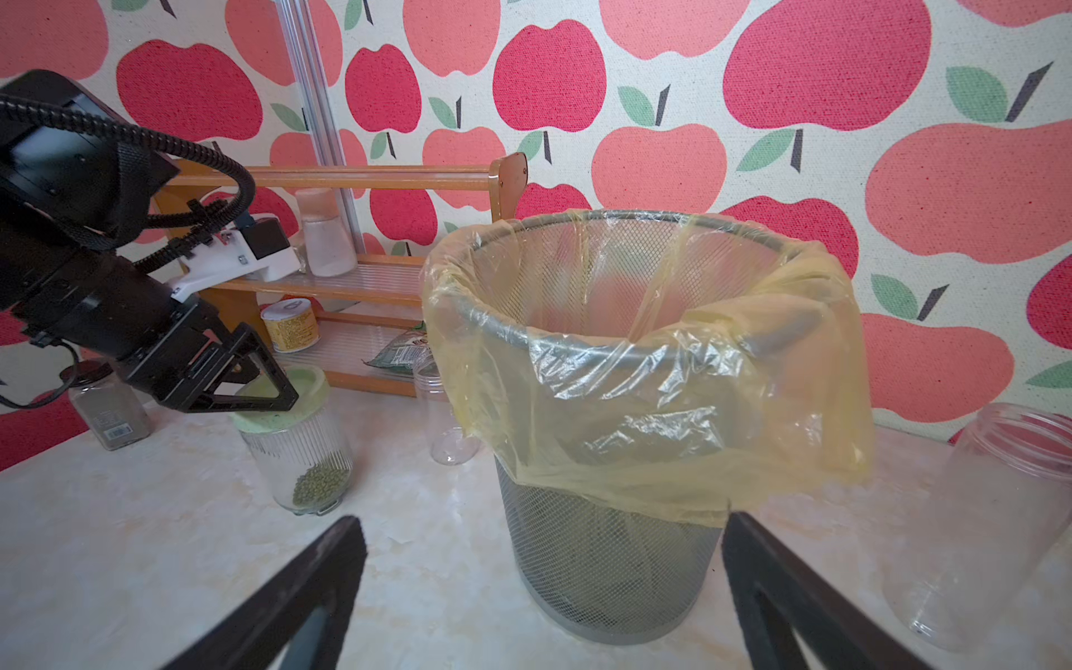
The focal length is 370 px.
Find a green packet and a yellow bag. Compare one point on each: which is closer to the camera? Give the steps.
Green packet: pixel (403, 352), depth ≈ 59.9 cm
Yellow bag: pixel (649, 345), depth ≈ 15.1 cm
Compare the depths: 15.1 < 59.9
Answer: yellow bag
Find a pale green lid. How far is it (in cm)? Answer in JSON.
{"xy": [307, 378], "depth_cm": 37.3}
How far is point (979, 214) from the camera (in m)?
0.409
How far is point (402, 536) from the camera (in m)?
0.379
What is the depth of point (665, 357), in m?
0.147
